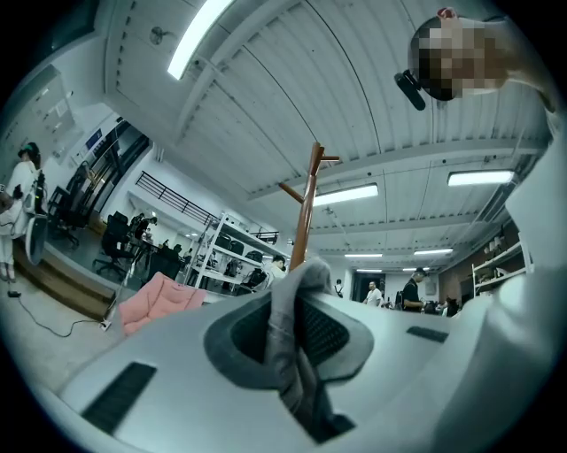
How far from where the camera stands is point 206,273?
1622 mm

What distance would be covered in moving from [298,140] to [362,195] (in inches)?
44.54

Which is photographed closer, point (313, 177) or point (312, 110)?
point (313, 177)

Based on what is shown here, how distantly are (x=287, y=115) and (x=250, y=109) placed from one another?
0.450 metres

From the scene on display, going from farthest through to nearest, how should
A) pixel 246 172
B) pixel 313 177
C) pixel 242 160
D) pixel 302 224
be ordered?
pixel 246 172
pixel 242 160
pixel 313 177
pixel 302 224

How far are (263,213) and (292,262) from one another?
120.90 inches

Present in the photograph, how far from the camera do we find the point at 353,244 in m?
3.817

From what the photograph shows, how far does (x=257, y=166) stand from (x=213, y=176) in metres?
0.893

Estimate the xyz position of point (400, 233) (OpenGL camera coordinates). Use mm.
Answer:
(2868, -180, -2699)

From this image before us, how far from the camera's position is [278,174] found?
7.151 feet

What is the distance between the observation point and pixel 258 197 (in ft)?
8.628

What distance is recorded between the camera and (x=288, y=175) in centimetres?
215.4

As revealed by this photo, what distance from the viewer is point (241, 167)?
218.1cm

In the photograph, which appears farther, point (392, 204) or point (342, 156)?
point (392, 204)

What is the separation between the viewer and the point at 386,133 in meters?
1.105

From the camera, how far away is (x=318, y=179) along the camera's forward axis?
1.825 m

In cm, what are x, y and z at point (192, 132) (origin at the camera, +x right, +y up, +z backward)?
(-144.0, 147.5, -158.5)

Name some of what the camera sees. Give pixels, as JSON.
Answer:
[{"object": "grey fabric", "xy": [291, 330]}]
